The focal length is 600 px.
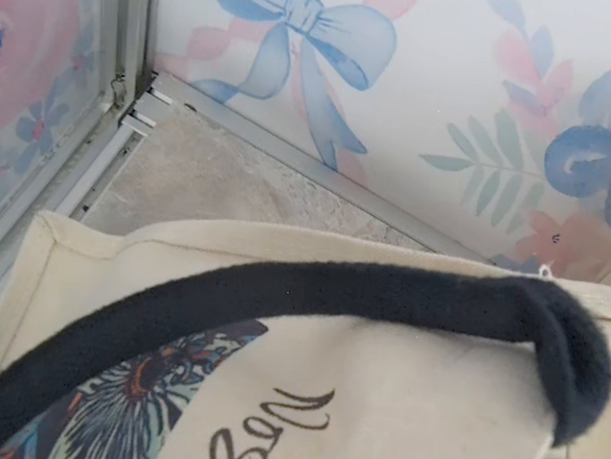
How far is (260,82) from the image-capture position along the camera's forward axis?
0.520 meters

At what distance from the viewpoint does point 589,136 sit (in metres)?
0.441

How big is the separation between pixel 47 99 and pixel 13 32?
78 mm

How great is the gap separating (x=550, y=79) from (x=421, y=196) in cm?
14.5

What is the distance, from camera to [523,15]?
0.406m

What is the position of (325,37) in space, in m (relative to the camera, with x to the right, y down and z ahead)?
(0.016, -0.130, 0.469)

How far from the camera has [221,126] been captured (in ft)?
1.728

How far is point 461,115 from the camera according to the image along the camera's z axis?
46.8 centimetres

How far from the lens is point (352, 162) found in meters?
0.538

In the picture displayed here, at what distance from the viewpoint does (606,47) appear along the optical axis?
39.9 centimetres

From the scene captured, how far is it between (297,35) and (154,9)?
0.117 m

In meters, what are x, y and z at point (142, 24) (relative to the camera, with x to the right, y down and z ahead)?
(-0.124, -0.143, 0.495)

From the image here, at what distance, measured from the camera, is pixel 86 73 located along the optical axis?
506 mm

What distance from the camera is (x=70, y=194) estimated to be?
45.7cm

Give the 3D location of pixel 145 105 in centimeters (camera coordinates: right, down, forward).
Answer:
(-12.9, -9.0, 51.7)
